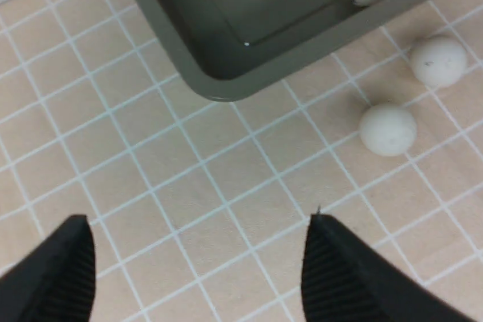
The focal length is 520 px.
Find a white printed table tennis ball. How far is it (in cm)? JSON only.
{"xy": [388, 128], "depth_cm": 37.6}
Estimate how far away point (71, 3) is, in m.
0.478
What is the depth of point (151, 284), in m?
0.400
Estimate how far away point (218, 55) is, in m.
0.445
